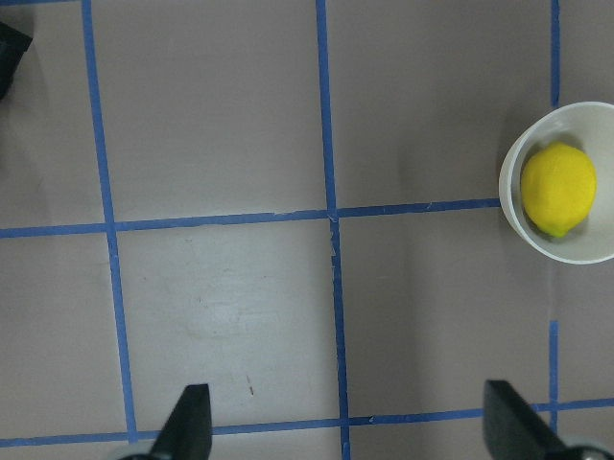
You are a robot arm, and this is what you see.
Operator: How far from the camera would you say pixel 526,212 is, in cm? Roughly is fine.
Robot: Estimated at 48 centimetres.
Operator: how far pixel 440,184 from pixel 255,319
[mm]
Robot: Best guess: 253 millimetres.
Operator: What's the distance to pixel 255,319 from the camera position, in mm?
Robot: It's 506 millimetres away.
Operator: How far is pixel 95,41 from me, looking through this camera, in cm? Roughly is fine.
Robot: Roughly 45 centimetres.
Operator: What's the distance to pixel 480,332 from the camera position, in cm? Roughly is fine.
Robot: About 51 centimetres.
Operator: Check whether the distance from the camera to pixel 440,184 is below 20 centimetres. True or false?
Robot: False.
